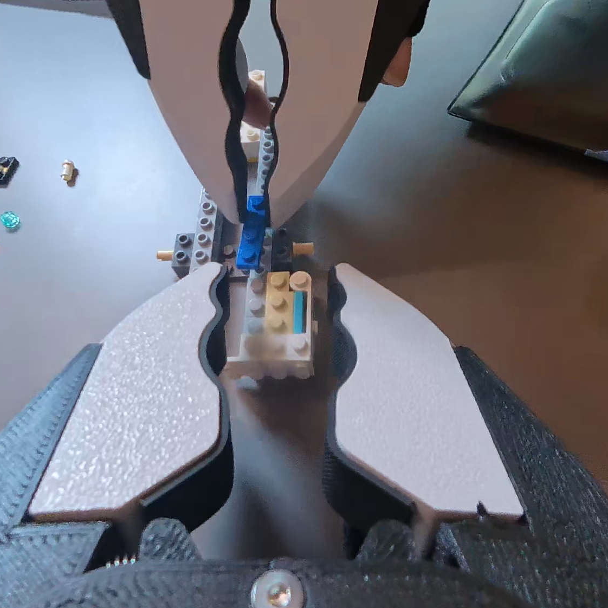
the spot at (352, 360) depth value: 9.5 centimeters.
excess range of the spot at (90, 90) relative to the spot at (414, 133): 3.6 centimeters.
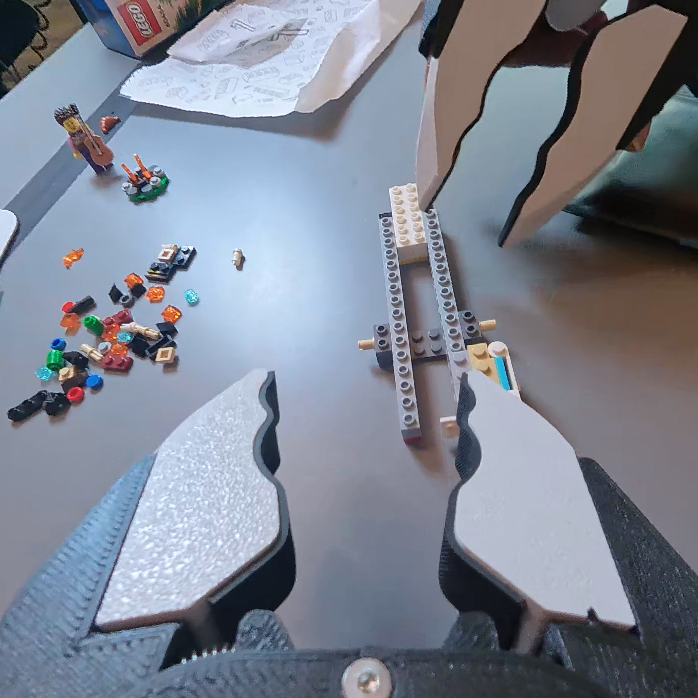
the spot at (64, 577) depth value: 6.4 centimeters.
